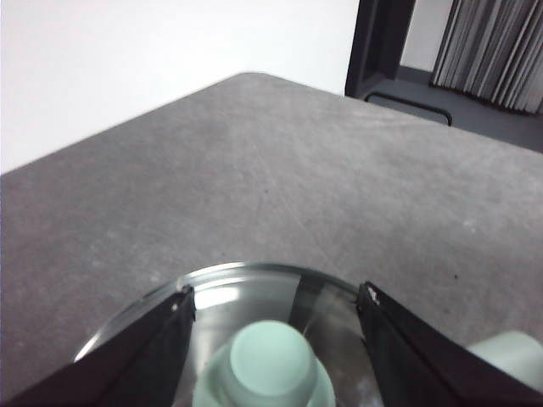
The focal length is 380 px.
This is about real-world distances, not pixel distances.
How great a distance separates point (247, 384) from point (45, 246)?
37.0cm

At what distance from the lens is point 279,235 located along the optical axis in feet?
1.454

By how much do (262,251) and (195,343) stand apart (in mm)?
232

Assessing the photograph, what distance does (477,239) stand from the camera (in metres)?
0.462

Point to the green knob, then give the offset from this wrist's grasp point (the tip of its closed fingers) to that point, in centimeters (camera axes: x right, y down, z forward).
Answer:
(271, 365), offset (-0.3, 2.0, -0.3)

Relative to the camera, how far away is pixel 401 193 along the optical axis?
52.5 centimetres

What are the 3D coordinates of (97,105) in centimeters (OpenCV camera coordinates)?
(-26.9, -14.7, 57.7)

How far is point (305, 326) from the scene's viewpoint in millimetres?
201

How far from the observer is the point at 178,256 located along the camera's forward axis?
15.94 inches

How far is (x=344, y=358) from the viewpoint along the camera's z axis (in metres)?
0.193

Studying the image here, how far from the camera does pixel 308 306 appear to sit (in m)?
0.205

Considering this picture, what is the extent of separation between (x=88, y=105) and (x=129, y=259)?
0.289 m

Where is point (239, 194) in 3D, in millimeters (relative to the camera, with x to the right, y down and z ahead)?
(-50, -12, 499)

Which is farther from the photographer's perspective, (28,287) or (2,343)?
(28,287)

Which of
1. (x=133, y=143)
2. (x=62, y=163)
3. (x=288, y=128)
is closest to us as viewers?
(x=62, y=163)

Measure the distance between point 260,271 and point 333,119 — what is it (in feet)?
1.730

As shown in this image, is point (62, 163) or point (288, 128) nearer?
point (62, 163)

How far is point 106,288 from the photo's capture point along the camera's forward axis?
365mm
